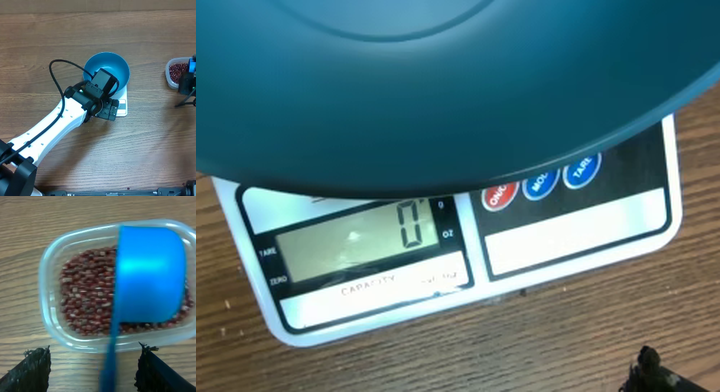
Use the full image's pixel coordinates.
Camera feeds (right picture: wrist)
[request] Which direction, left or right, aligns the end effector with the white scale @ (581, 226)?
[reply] right
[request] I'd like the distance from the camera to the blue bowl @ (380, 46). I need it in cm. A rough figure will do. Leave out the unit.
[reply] 14
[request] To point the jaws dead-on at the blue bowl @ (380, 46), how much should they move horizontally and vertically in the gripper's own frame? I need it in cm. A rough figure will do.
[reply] left: 1 and up: 6
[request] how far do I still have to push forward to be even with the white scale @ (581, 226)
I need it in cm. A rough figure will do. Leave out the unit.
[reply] 7
